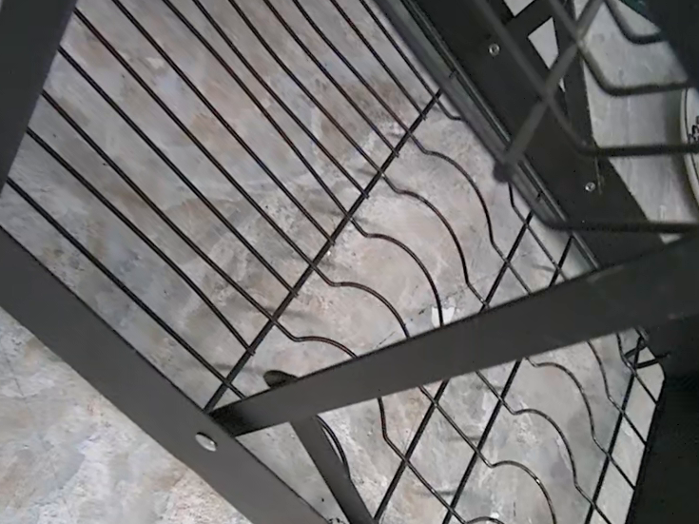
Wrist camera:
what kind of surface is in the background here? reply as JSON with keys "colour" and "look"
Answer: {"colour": "mottled grey and beige", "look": "stone-like"}
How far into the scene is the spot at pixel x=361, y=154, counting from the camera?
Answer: The depth is 0.368 m.
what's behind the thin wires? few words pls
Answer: a mottled stone-like surface
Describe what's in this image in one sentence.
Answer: A close-up, tilted view of a black metal rack with flat frame bars and thin wires, some straight and some bent into curves, against a mottled stone-like surface.
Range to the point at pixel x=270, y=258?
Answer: That's 0.313 m.
